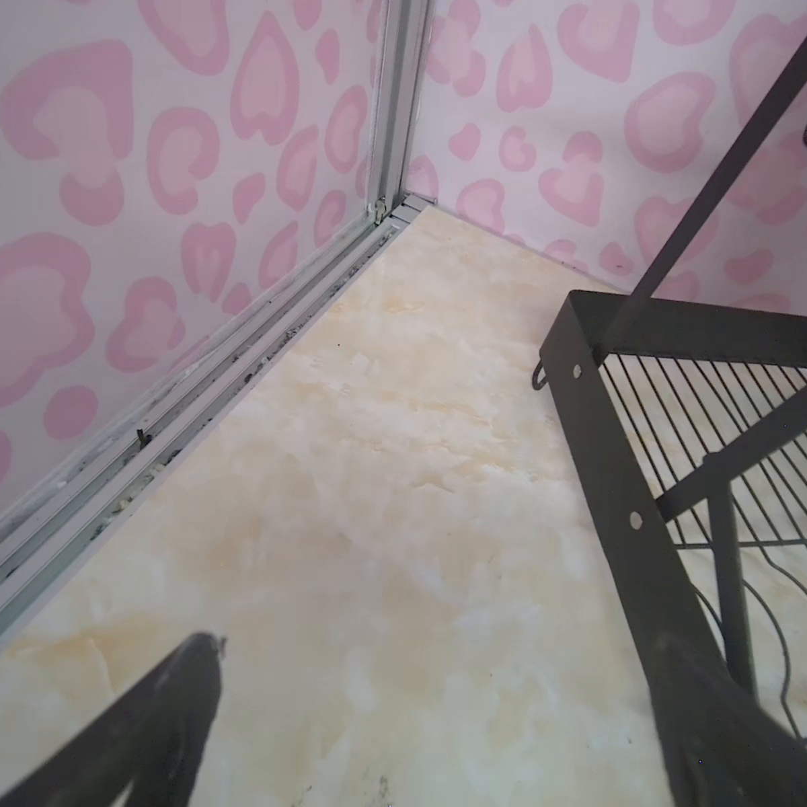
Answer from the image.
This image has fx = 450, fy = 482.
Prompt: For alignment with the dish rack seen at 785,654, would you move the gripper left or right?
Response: right

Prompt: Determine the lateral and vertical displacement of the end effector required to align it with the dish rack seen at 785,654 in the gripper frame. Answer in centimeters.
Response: right 19.4 centimeters; down 13.9 centimeters

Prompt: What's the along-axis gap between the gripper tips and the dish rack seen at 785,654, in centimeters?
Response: 9.9 centimeters

